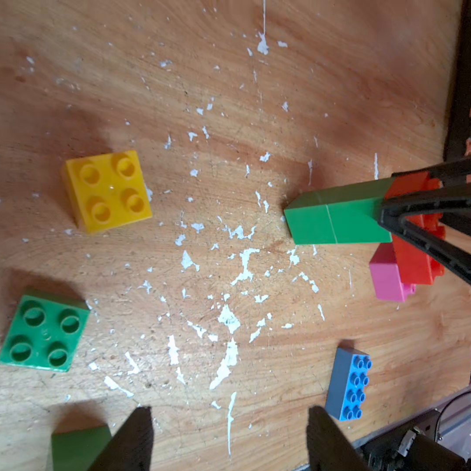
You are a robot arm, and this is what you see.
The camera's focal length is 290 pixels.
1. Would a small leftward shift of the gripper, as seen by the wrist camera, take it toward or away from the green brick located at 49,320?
Toward.
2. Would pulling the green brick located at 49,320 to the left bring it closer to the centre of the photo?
No.
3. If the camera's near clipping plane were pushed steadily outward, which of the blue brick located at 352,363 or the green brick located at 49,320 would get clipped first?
The green brick.
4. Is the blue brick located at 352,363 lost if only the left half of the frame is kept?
Yes.
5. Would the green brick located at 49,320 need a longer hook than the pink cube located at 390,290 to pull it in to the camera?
No.
